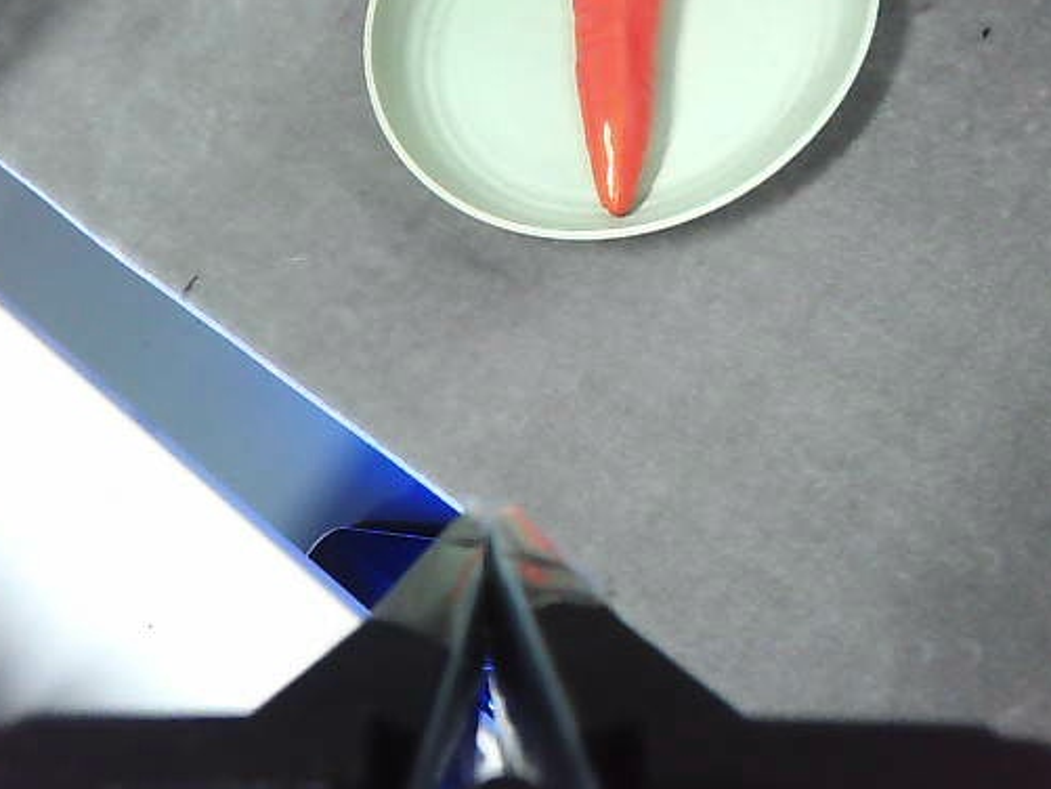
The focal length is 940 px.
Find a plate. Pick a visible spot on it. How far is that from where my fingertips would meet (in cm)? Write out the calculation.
Where the fingertips would meet: pixel (490, 532), depth ≈ 13.4 cm
Plate: pixel (768, 38), depth ≈ 36.6 cm
Forward = object depth - fingertip depth = 36.6 - 13.4 = 23.2 cm
Right of the fingertips ≈ 10.7 cm
Down from the fingertips ≈ -14.6 cm
Distance = √(forward² + right² + down²) = √(23.2² + 10.7² + (-14.6)²) = 29.4 cm
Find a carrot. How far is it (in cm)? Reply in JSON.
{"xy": [619, 22], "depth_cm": 35.2}
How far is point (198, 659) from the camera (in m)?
0.371
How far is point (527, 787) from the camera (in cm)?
7.3
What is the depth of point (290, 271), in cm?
39.5
